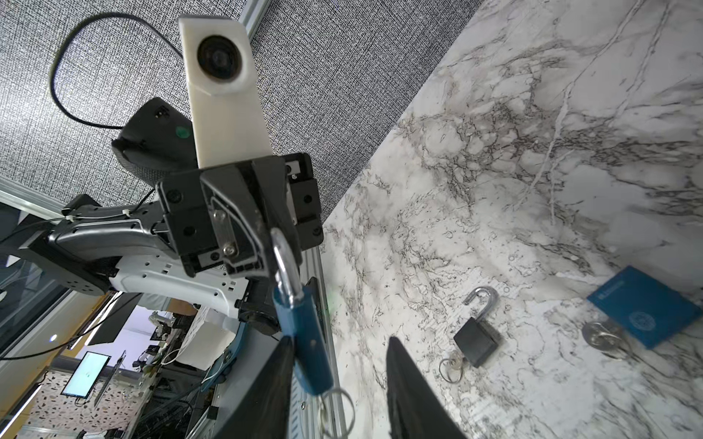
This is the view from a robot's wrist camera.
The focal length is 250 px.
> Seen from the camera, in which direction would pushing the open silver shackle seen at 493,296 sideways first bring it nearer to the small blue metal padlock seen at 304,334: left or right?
left
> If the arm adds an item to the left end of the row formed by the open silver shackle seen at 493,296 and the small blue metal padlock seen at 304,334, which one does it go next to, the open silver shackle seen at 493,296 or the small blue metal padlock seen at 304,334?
the small blue metal padlock
